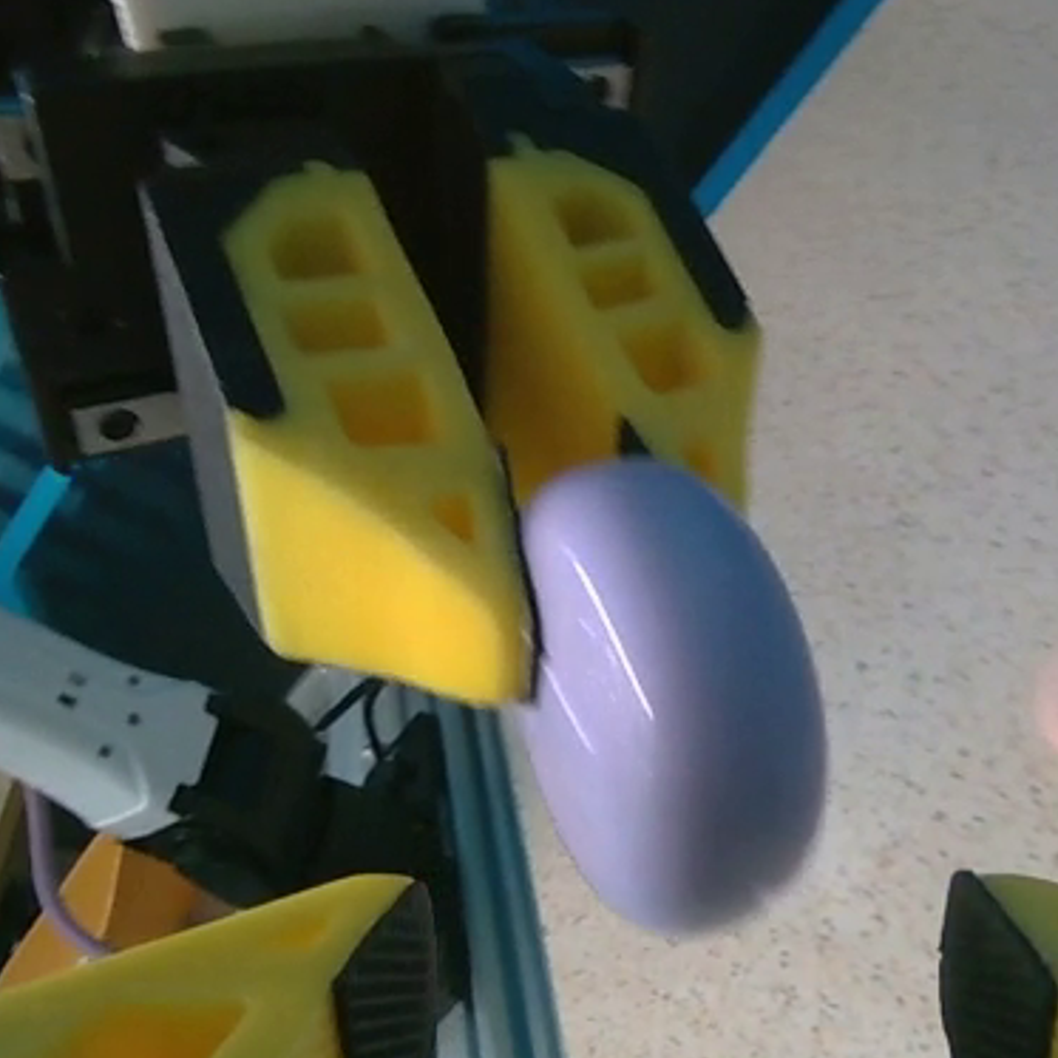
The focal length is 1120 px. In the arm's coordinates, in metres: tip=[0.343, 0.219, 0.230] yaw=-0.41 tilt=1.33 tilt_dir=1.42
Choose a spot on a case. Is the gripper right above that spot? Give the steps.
Case: at (667, 690)
Where the gripper would land: right of the picture
Error right in the picture ≈ 0.005 m, after correcting for the viewing angle (in raw pixels, the point is left of the landing spot)
Error up in the picture ≈ 0.018 m
Picture right, in the arm's axes = (cos(yaw), sin(yaw)) = (cos(-0.41), sin(-0.41)) = (0.917, -0.399)
Picture up, in the arm's axes = (-sin(yaw), cos(yaw)) = (0.399, 0.917)
Move = error right × picture right + error up × picture up = 0.005 × (0.917, -0.399) + 0.018 × (0.399, 0.917) = (0.012, 0.015) m
Goal = tip + move = (0.343, 0.219) + (0.012, 0.015) = (0.355, 0.234) m
Distance to move = √(0.012² + 0.015²) = 0.019 m
Lined up (within 0.02 m)? 0.019 < 0.02, so yes
